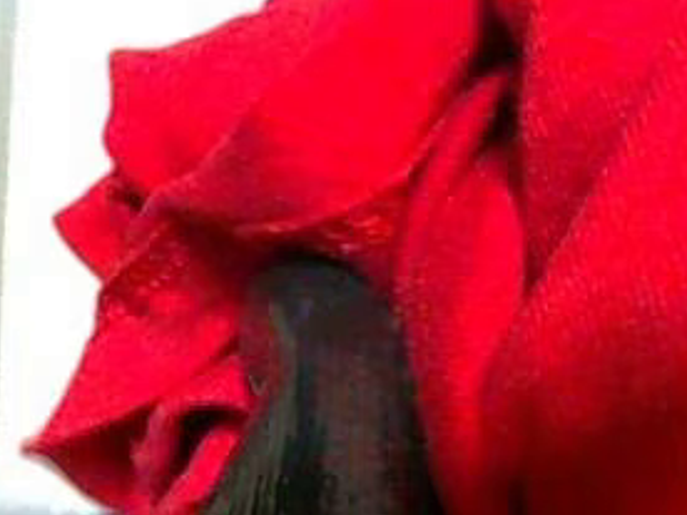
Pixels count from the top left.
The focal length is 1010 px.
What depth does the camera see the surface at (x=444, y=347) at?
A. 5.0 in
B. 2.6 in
B.
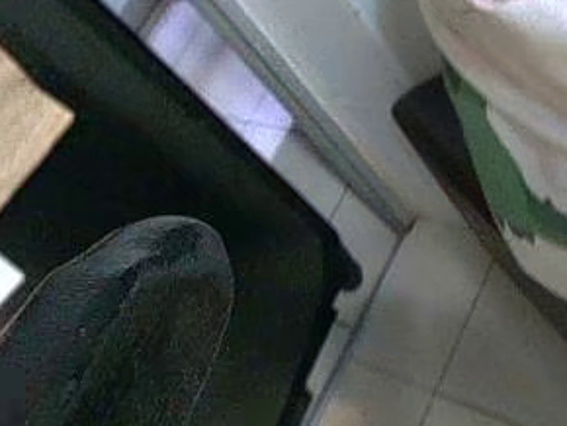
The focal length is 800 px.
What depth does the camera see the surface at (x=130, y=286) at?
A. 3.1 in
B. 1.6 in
A.
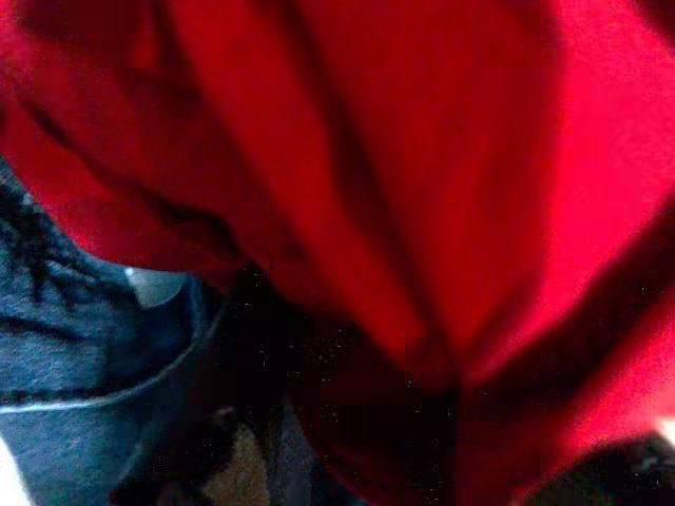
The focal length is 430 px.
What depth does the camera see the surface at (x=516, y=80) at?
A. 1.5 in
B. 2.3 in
B.
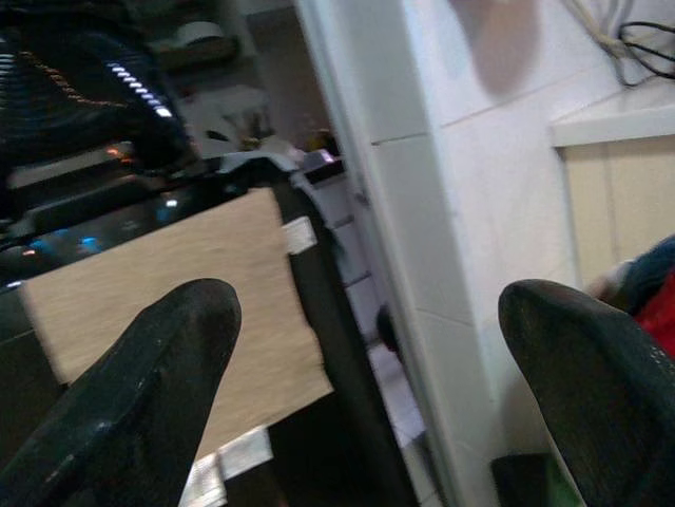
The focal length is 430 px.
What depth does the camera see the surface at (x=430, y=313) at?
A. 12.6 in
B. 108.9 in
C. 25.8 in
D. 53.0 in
C.
